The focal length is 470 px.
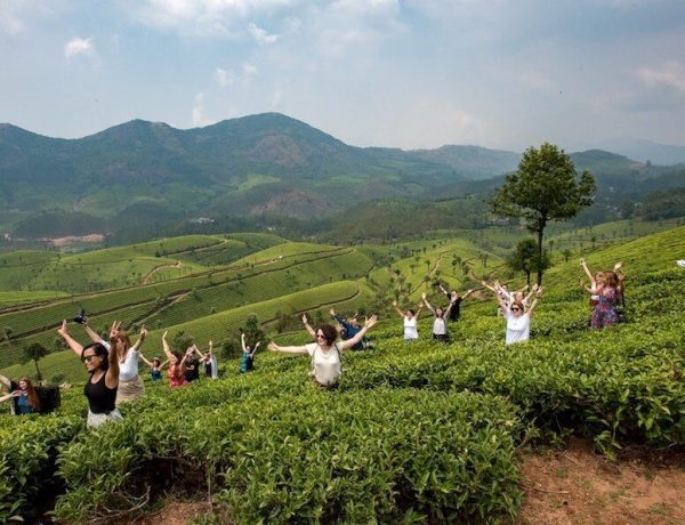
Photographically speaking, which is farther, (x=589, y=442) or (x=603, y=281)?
(x=603, y=281)

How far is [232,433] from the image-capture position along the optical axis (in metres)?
6.97

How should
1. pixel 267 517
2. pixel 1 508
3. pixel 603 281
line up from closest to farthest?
pixel 267 517, pixel 1 508, pixel 603 281

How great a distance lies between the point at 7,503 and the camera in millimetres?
6441

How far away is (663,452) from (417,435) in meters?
4.28

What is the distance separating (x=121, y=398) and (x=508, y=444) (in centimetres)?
997

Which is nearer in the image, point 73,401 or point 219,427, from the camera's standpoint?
point 219,427

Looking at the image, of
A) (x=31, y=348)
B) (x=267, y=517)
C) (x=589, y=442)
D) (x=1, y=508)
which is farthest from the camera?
(x=31, y=348)

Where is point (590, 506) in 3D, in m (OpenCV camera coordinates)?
(3.40, 3.34, 6.51)

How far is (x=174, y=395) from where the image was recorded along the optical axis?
41.0 ft

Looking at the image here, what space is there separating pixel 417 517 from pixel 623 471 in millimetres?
3813

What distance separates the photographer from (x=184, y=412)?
30.4 feet

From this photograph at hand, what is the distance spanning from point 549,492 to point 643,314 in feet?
41.2

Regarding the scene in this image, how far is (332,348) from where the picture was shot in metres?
9.46

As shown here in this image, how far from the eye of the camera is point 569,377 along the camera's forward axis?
8.03m

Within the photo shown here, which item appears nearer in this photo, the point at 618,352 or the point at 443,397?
the point at 443,397

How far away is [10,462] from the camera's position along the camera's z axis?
7000 millimetres

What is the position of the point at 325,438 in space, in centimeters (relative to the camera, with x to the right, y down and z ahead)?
(-23, 244, 656)

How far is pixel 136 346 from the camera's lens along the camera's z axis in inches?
488

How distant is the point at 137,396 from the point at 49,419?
117 inches

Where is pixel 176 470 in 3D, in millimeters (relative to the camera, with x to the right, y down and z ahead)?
(-2590, 3248, 7402)

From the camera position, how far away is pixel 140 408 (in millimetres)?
10883

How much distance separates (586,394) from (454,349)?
5.70 metres
